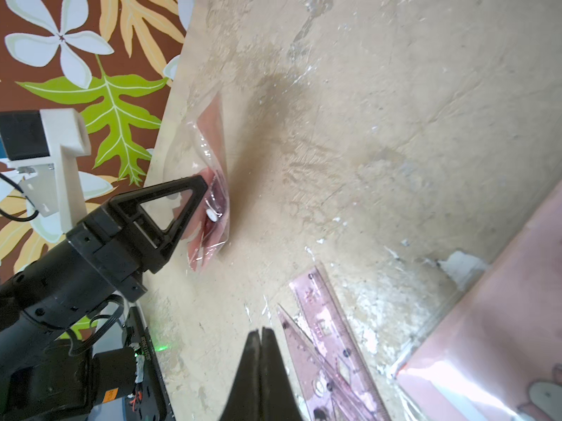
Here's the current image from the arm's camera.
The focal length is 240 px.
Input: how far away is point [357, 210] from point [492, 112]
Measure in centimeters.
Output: 8.1
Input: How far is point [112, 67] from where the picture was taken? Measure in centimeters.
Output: 43.1
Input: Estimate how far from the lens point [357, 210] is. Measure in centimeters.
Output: 16.9
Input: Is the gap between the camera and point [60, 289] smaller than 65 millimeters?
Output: No.
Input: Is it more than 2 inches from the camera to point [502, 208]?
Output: Yes.
